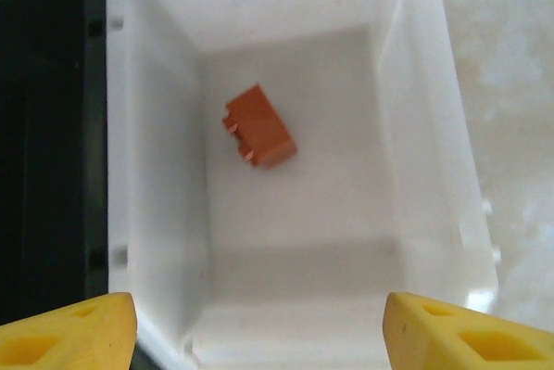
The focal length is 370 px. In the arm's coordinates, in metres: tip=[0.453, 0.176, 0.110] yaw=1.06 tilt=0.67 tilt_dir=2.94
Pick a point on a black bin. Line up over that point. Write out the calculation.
Black bin: at (26, 133)
Going straight down, the gripper lands at: (303, 276)
Error right in the picture: about -0.173 m
Error up in the picture: about 0.088 m
Picture right, in the arm's axes = (cos(yaw), sin(yaw)) = (cos(1.06), sin(1.06)) = (0.489, 0.872)
Picture up, in the arm's axes = (-sin(yaw), cos(yaw)) = (-0.872, 0.489)
Move = error right * picture right + error up * picture up = -0.173 * (0.489, 0.872) + 0.088 * (-0.872, 0.489) = (-0.161, -0.108) m
Goal = tip + move = (0.453, 0.176) + (-0.161, -0.108) = (0.292, 0.068) m
Distance to move = sqrt((-0.161)^2 + (-0.108)^2) = 0.194 m
Lined up before moving (within 0.02 m)? 0.194 >= 0.02, so no
